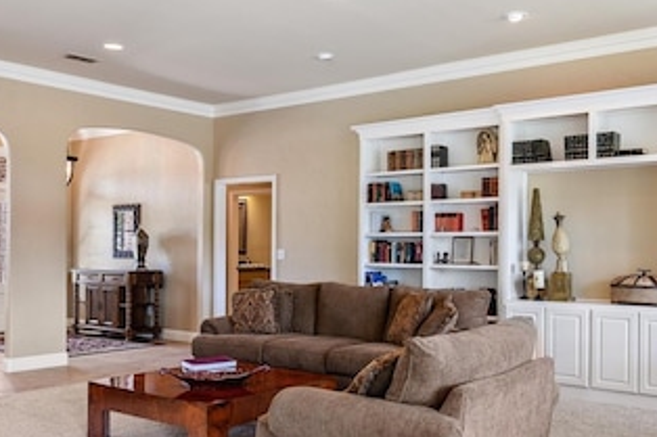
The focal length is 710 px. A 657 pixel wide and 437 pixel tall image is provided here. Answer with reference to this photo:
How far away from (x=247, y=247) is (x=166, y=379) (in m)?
6.76

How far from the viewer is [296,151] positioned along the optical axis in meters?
8.15

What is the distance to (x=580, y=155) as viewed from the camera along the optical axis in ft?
18.9

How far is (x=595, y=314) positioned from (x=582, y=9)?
2.32 meters

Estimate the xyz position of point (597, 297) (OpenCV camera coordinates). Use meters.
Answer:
(2.29, 0.68, 5.95)

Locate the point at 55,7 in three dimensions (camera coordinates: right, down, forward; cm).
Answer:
(-195, -151, 528)

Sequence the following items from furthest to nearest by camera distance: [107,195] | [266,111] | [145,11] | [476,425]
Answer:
1. [107,195]
2. [266,111]
3. [145,11]
4. [476,425]

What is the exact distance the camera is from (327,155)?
7864 mm

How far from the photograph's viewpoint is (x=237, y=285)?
959 centimetres

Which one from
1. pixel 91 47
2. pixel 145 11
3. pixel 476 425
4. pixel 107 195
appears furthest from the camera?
pixel 107 195

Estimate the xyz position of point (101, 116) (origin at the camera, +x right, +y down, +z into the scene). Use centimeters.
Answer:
(-243, -109, 783)

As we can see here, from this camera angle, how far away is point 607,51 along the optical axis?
5.92 metres

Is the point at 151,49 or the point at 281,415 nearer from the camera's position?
the point at 281,415

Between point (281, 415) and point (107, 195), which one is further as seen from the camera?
point (107, 195)

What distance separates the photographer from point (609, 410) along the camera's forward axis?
5.25 m

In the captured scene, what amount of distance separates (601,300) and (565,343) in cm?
57

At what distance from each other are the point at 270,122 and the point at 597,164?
4.02 m

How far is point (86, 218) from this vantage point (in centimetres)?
1112

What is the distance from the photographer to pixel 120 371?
23.0ft

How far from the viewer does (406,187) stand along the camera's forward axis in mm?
7259

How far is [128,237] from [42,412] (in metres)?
5.14

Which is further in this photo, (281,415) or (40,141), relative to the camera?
(40,141)

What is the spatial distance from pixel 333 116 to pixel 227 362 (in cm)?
395
